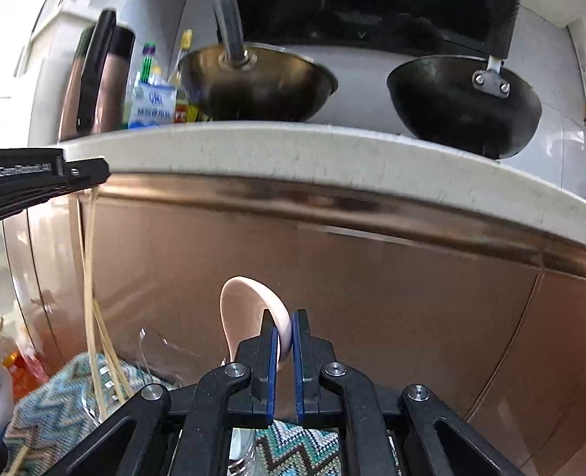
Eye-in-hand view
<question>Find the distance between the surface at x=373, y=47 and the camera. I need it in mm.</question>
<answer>The surface at x=373, y=47 sits about 616mm away.</answer>
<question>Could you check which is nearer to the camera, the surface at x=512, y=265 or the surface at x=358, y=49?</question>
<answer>The surface at x=512, y=265 is nearer the lens.</answer>
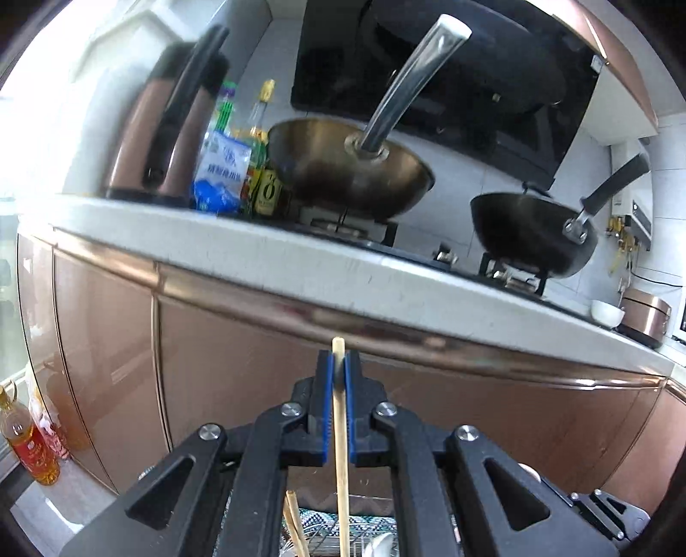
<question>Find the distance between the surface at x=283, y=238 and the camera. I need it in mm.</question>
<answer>The surface at x=283, y=238 sits about 191mm away.</answer>
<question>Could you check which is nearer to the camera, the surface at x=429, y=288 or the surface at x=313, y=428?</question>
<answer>The surface at x=313, y=428 is nearer the lens.</answer>
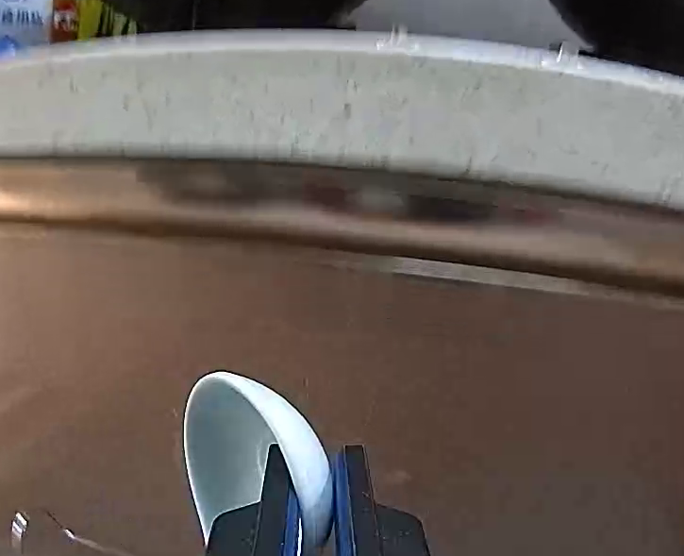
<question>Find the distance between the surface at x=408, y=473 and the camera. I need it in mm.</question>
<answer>The surface at x=408, y=473 sits about 241mm away.</answer>
